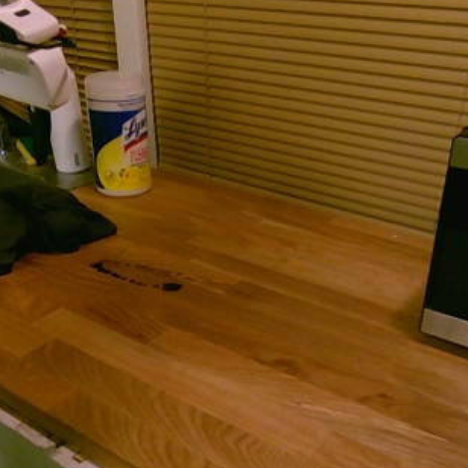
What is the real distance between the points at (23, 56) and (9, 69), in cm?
3.9
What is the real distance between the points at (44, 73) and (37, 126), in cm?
9.2
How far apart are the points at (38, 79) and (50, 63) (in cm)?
2.6
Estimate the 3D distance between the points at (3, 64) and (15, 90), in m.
0.032
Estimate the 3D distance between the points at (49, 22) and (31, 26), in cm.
2.8
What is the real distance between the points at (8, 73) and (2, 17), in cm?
7.5
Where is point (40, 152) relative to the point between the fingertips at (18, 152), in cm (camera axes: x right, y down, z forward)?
4.2, 0.9, -3.5
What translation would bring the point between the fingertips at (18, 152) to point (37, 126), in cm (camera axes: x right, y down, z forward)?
4.8, -1.7, -6.5
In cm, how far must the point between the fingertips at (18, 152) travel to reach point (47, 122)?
8.3
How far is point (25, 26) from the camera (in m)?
0.690
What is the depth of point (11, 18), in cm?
69.1
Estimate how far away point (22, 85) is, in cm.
75.1
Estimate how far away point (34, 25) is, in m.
0.697
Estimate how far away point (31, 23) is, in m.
0.696
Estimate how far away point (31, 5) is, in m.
0.721
